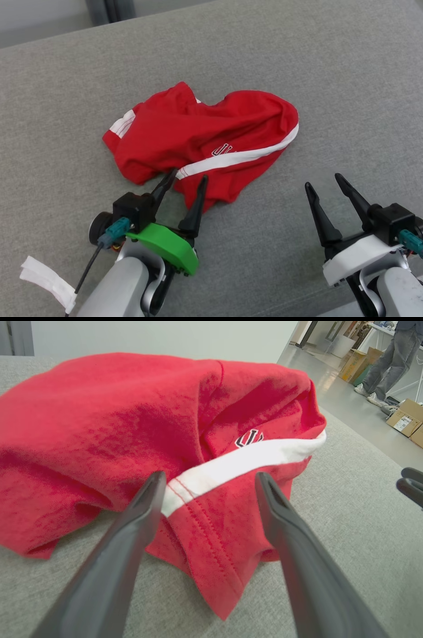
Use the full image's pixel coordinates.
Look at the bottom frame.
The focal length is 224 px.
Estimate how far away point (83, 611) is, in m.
0.05
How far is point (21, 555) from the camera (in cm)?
10.0
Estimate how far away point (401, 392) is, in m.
2.67
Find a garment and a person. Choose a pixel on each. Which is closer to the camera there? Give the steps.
Garment: at (116, 432), depth ≈ 8.8 cm
Person: at (399, 350), depth ≈ 219.4 cm
Depths: 8.8 < 219.4
Answer: garment
